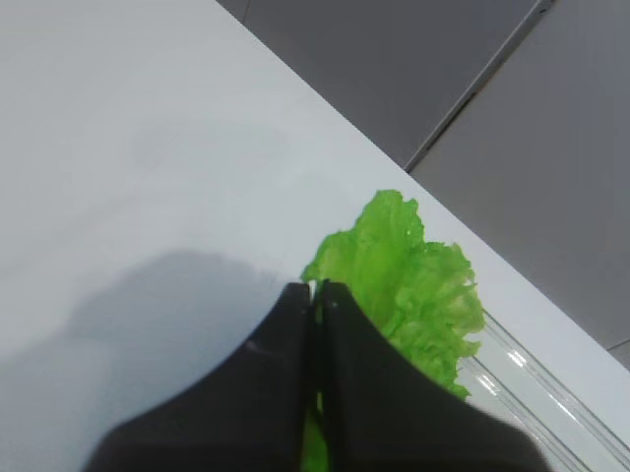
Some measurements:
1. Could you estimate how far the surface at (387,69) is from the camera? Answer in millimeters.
660 millimeters
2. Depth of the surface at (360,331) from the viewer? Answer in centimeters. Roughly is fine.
9 centimeters
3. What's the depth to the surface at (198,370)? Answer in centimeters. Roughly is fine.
21 centimeters
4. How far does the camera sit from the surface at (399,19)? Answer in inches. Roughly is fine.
24 inches
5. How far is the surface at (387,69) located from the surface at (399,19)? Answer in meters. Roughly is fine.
0.07 meters
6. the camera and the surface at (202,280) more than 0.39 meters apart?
no
